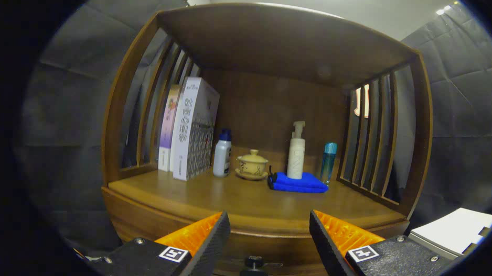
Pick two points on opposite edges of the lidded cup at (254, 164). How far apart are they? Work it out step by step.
True size ≈ 7.3 cm
Edge pixels: (237, 162), (266, 166)
Apparent size = √((266 − 237)² + (166 − 162)²) = 29 px
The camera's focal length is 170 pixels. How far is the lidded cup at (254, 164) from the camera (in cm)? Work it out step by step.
Distance = focal length × true size ÷ apparent size = 170 × 7.3 ÷ 29 = 42.8 cm
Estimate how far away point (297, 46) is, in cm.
31.1
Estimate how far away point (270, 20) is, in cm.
22.8
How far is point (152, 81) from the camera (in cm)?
27.1
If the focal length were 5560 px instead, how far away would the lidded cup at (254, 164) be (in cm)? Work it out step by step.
Distance = focal length × true size ÷ apparent size = 5560 × 7.3 ÷ 29 = 1399.6 cm
